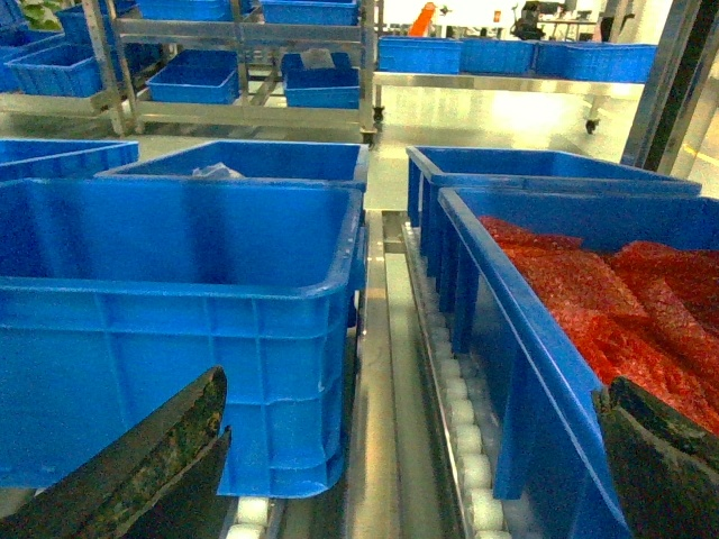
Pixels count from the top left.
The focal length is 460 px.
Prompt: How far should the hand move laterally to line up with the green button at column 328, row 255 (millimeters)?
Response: Not visible.

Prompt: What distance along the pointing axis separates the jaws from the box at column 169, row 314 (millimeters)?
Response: Around 144 mm.

